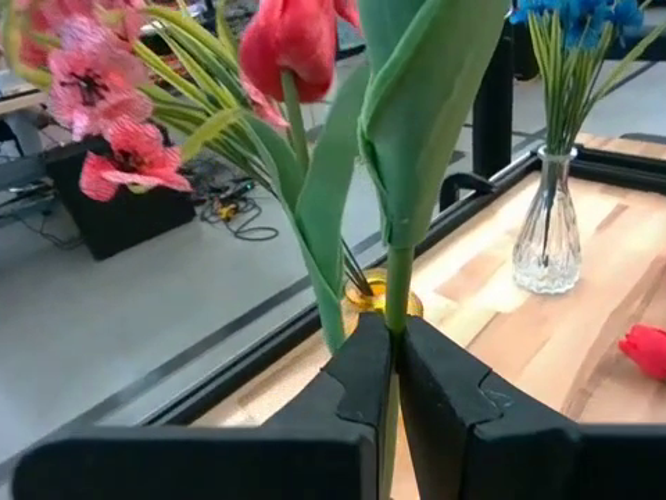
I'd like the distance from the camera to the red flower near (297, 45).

138 millimeters

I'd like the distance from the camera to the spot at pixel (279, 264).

2163 millimeters

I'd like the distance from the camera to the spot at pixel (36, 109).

2547 millimeters

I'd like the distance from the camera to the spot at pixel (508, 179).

652 millimeters

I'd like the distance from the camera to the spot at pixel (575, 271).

449 millimeters

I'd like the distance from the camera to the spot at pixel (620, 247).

495 millimeters

